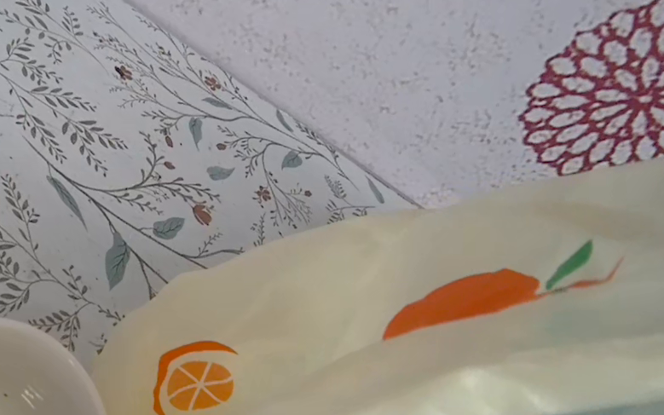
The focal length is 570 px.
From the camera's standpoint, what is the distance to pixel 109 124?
385mm

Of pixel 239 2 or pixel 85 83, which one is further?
pixel 239 2

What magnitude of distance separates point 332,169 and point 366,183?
0.04 m

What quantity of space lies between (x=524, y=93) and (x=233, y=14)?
0.861 ft

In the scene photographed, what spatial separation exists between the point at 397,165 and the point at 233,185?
22.7 cm

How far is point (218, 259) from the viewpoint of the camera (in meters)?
0.39

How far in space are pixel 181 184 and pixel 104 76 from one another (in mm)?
100

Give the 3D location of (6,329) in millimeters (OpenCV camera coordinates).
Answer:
(-107, 38, 170)

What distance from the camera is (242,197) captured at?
1.463 feet

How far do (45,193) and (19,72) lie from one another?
9.6 centimetres

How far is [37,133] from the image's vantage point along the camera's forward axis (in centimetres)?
33.6

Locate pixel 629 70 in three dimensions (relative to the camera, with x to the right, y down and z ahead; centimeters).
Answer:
(22.2, -10.1, 58.9)

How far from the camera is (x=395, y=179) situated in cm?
63.0

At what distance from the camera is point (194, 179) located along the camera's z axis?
0.42 metres

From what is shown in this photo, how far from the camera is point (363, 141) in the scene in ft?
2.00

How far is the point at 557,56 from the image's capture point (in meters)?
0.58

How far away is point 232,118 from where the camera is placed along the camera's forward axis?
1.621ft

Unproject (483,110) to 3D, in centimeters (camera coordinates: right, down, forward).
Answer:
(12.4, -8.1, 60.9)

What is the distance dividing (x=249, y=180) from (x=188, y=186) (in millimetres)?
64
